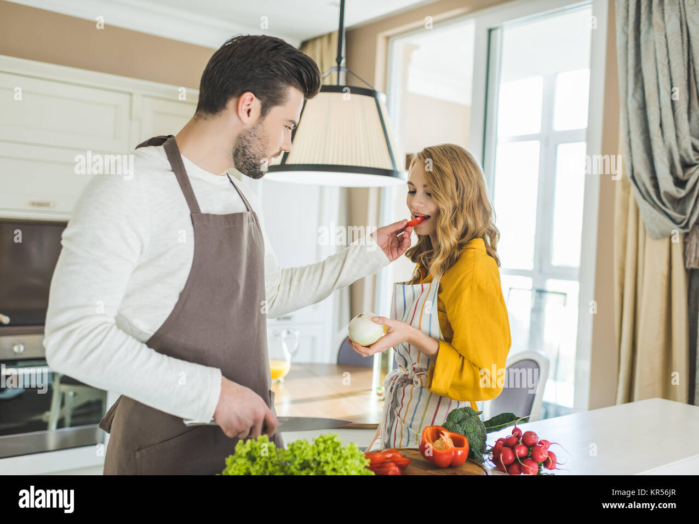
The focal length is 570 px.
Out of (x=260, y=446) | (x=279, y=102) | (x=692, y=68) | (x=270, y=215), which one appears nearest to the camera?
(x=260, y=446)

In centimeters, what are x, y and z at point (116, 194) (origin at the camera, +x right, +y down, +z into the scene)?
(-40, -12, 97)

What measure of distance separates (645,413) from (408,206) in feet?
3.14

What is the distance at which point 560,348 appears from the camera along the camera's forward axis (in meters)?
2.88

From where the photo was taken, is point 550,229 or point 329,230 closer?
point 550,229

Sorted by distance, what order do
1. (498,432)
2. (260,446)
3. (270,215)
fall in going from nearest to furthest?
(260,446) → (498,432) → (270,215)

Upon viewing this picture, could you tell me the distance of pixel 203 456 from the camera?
1.13m

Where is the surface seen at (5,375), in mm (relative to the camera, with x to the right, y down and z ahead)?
(-1749, 577, 2900)

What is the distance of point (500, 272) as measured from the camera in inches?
130

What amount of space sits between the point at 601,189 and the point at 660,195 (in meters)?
0.42

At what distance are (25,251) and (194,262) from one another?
2.79 m

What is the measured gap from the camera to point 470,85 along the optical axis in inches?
223

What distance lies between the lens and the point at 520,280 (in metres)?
3.10

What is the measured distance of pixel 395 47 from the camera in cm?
393

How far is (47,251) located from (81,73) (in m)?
1.06

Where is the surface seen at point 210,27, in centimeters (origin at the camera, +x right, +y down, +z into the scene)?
(-94, -159, 386)

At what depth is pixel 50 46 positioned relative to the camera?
3351 mm

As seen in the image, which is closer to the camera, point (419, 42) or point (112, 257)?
point (112, 257)

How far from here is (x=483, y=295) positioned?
1480 millimetres

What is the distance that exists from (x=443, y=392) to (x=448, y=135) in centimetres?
475

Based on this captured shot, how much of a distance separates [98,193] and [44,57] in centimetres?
295

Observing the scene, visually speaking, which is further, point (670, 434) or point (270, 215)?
point (270, 215)

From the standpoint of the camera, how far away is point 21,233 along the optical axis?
332cm
